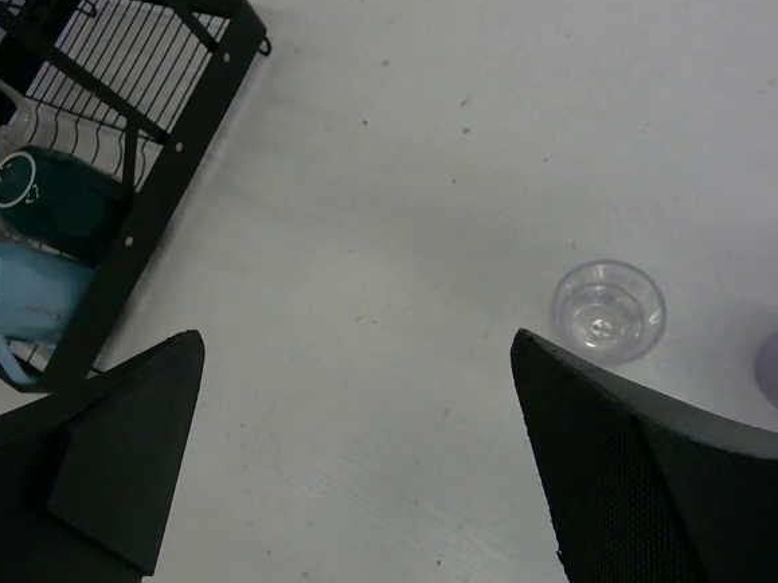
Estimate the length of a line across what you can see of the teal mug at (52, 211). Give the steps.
Real size ≈ 7.2 cm
Edges: (39, 242), (75, 159)
Size in the image = sqrt((75 - 39)^2 + (242 - 159)^2) = 90 px
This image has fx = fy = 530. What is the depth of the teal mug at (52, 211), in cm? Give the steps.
Distance from the camera = focal length * real size / size in the image = 530 * 7.2 / 90 = 42.4 cm
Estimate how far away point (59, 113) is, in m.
0.58
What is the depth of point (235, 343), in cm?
46.1
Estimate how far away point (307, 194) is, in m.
0.48
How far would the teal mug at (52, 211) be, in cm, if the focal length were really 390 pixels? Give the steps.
Distance from the camera = focal length * real size / size in the image = 390 * 7.2 / 90 = 31.2 cm
